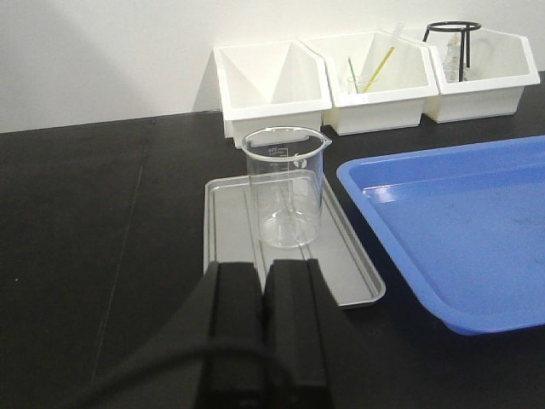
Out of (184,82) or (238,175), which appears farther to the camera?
(184,82)

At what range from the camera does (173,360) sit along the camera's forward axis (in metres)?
0.074

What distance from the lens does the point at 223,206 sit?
48.1 cm

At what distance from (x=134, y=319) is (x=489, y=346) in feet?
0.863

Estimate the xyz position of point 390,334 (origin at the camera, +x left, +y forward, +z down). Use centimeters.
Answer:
(-9.4, 30.4, 10.8)

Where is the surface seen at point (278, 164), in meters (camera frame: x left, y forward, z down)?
(-0.014, 0.350, -0.018)

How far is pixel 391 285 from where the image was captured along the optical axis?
0.349 meters

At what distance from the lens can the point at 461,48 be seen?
2.142 feet

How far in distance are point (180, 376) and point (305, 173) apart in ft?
0.972

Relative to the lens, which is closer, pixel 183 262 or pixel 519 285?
pixel 519 285

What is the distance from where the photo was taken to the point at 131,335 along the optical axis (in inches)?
12.71

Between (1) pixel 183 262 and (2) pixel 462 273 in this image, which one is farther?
(1) pixel 183 262

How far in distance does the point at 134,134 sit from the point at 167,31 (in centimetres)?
19.0

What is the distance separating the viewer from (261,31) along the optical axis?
758 mm

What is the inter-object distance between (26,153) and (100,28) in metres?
0.244

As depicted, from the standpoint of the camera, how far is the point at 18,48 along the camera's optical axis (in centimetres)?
71.3

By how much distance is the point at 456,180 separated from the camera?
1.601ft
